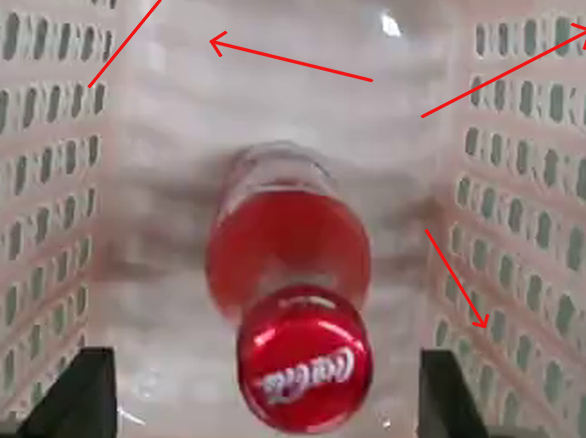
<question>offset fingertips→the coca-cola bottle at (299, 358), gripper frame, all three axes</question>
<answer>Move the gripper 0.7 centimeters right, 1.0 centimeters up and 1.4 centimeters back.</answer>
